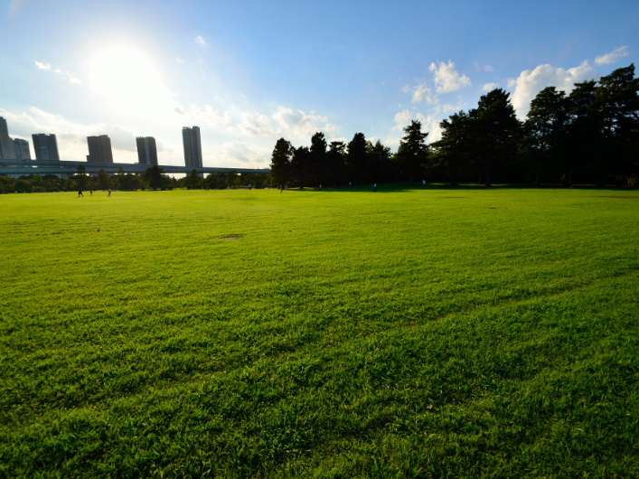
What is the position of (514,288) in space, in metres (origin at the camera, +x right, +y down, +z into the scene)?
(3.36, 0.85, 4.72)

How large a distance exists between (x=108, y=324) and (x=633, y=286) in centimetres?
835

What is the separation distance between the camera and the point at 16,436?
6.76ft

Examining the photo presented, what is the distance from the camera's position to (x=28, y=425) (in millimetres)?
2183

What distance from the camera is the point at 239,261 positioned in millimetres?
6407

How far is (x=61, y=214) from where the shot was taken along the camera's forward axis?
15.8m

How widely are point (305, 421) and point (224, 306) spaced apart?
2343mm

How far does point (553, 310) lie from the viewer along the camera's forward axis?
3966mm

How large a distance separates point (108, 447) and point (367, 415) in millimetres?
1965

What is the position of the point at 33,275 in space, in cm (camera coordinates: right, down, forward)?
(-574, 72, 554)

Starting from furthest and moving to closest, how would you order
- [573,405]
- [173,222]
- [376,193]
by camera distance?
[376,193] > [173,222] > [573,405]

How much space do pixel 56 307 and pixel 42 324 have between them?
57 cm

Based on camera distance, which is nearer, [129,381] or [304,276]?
[129,381]

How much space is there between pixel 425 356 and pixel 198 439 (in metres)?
2.26

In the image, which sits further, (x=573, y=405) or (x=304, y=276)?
(x=304, y=276)

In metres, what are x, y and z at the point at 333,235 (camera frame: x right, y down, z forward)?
(0.47, -0.14, 9.30)

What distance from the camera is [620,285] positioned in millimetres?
4822

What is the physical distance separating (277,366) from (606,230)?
1242 cm

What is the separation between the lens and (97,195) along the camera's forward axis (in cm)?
4625

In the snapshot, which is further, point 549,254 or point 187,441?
point 549,254

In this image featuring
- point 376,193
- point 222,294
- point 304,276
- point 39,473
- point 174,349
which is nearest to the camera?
point 39,473

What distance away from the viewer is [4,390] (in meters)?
2.51

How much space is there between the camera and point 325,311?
3.96 m
